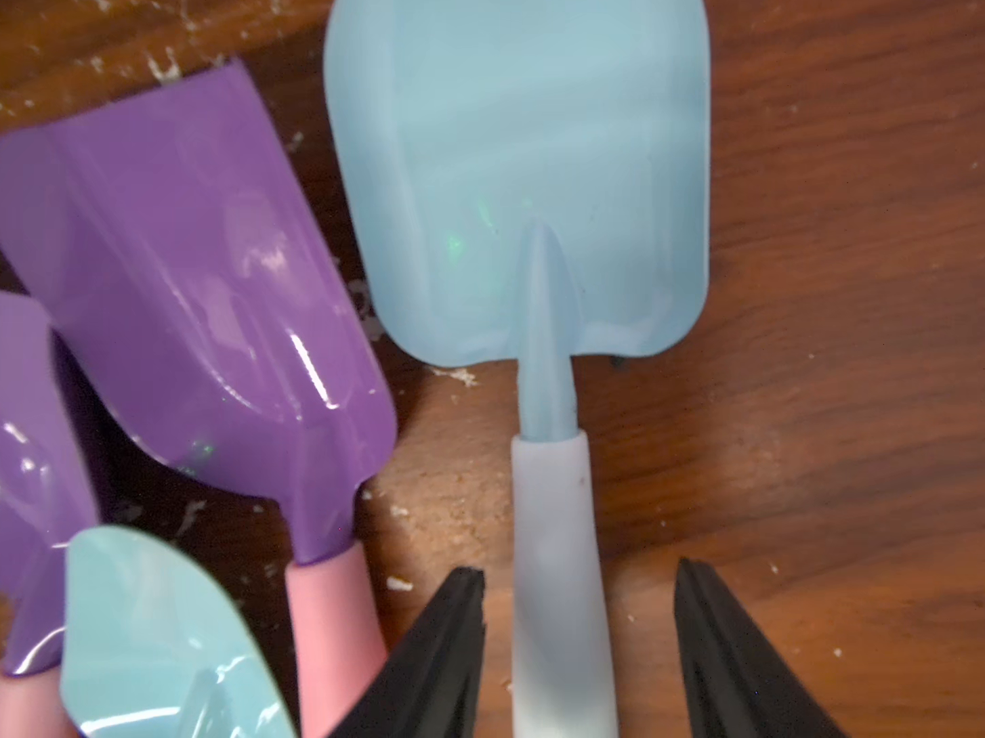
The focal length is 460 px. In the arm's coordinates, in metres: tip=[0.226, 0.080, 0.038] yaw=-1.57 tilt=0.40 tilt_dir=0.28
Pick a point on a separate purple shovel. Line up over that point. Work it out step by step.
Separate purple shovel: pixel (143, 208)
Spot straight below the gripper: (585, 582)
Offset right in the image ~ -0.092 m
Offset up in the image ~ 0.074 m
Image right, in the arm's axes = (cos(yaw), sin(yaw)) = (cos(-1.57), sin(-1.57)) = (0.001, -1.000)
Image up, in the arm's axes = (-sin(yaw), cos(yaw)) = (1.000, 0.001)
Move = offset right * image right + offset up * image up = -0.092 * (0.001, -1.000) + 0.074 * (1.000, 0.001) = (0.074, 0.092) m
Target = tip + move = (0.226, 0.080) + (0.074, 0.092) = (0.300, 0.172) m
Length of the move = sqrt(0.074**2 + 0.092**2) = 0.118 m
Already lined up (within 0.02 m)? 0.118 >= 0.02, so no
